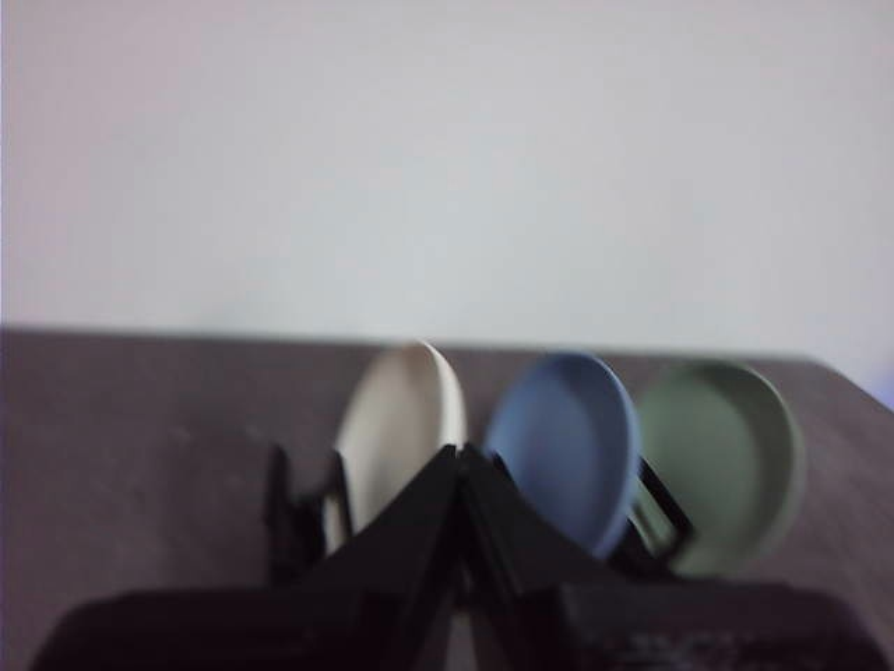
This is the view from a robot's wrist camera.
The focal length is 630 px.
### Looking at the image, how far left or right of the fingertips is the blue plate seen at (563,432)?
[A] 9 cm to the right
[B] 9 cm to the left
[A] 9 cm to the right

### What advance is still needed to bring the fingertips level with the blue plate?
[A] 11 cm
[B] 35 cm
[C] 20 cm
[B] 35 cm

